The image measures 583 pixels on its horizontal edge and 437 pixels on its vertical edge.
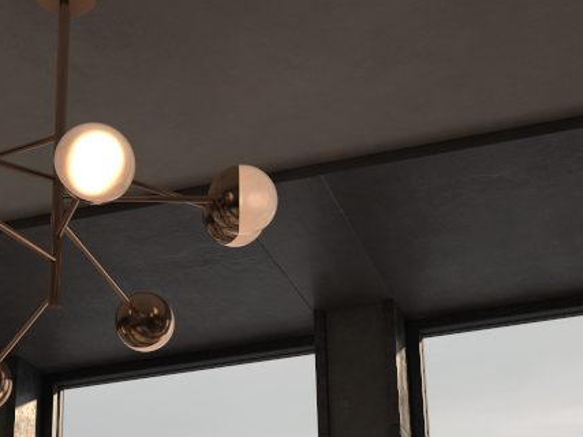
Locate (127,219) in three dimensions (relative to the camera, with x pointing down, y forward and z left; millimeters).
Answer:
(8, 4790, 636)

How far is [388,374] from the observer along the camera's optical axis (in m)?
5.34

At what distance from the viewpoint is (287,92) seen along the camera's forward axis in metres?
4.14

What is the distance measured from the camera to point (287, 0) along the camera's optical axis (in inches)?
147

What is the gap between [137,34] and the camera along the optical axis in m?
3.86

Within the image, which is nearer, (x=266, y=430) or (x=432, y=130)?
(x=432, y=130)

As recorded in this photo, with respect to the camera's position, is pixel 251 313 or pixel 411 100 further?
pixel 251 313

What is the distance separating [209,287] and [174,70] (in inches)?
60.7

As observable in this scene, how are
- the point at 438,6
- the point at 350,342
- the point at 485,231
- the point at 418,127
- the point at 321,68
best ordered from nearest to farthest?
the point at 438,6
the point at 321,68
the point at 418,127
the point at 485,231
the point at 350,342

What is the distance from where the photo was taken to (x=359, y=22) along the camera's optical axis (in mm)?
3825

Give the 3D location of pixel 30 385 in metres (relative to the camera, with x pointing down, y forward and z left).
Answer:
(0.84, 6.06, 1.31)

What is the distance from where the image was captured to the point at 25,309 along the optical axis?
5.52 meters

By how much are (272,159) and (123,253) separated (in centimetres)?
89

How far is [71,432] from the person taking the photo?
6.06 metres

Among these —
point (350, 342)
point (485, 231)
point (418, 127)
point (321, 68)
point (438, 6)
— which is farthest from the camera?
point (350, 342)

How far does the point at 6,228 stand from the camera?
121 inches

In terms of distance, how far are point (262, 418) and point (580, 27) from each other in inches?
105

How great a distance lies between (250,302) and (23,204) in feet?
3.94

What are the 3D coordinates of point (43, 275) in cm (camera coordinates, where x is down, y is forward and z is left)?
(24, 521, 106)

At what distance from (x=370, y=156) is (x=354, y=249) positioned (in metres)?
0.67

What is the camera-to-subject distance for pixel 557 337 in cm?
549

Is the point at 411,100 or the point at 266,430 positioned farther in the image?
the point at 266,430

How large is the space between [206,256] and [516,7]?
1.85m
